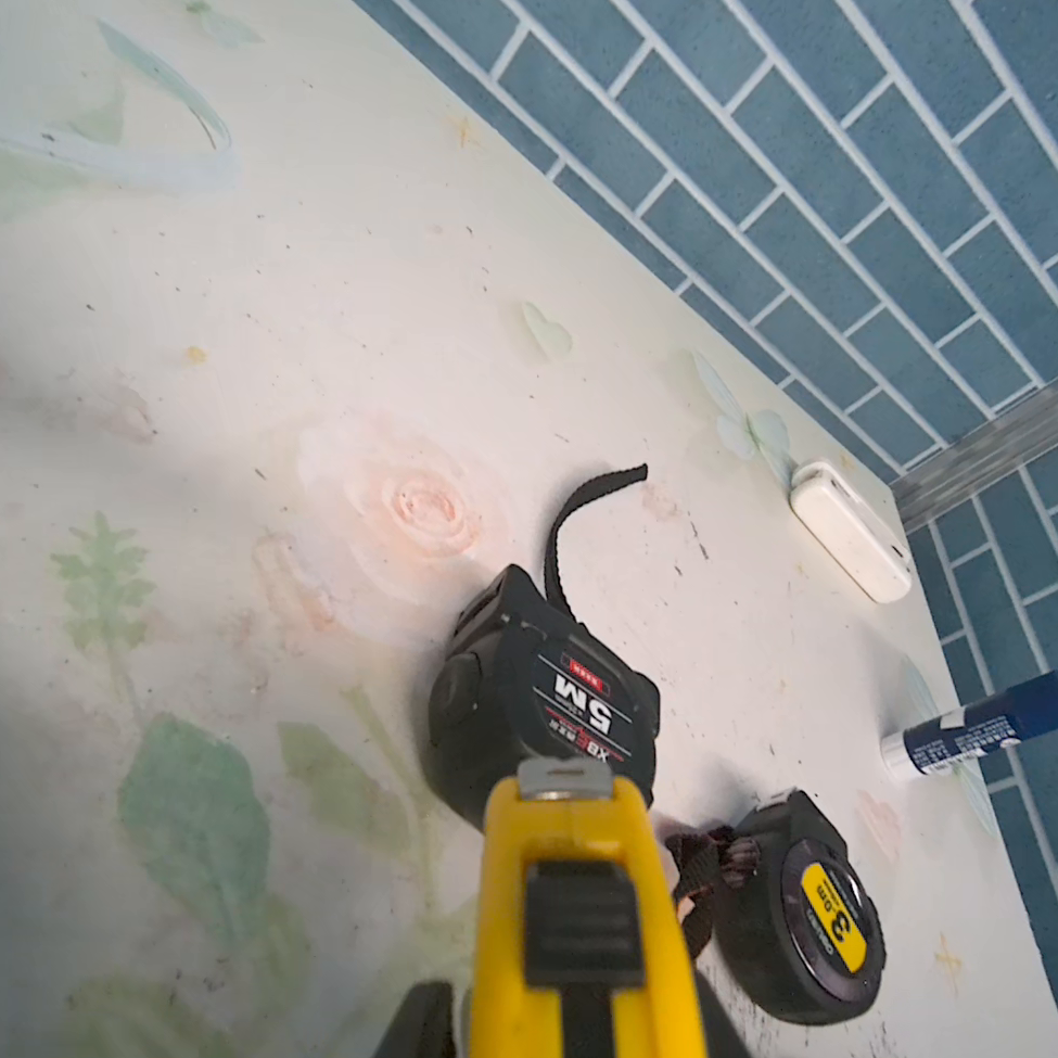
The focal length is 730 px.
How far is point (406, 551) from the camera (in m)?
0.252
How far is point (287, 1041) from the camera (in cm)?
16.4
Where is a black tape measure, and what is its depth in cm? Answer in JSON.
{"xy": [800, 934], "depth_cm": 24.0}
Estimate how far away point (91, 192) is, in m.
0.233
